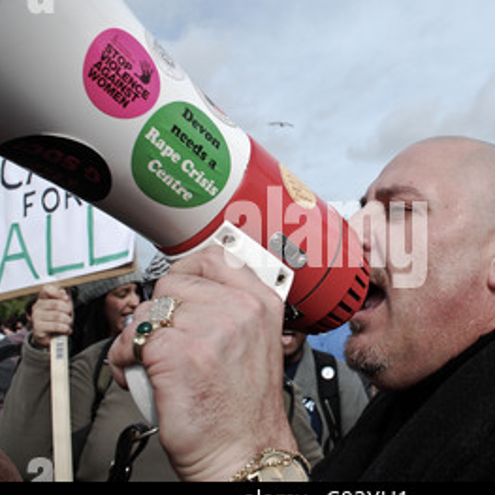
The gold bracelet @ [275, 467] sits 72.7 cm from the camera.
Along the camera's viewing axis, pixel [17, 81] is 76.9 cm out.
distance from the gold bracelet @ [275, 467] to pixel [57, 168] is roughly 35.4 cm
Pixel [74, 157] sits 82.7 cm from the camera.
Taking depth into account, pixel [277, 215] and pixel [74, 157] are 21.5 cm apart.
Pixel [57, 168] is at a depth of 83.8 cm.
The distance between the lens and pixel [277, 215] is 92.4 cm.
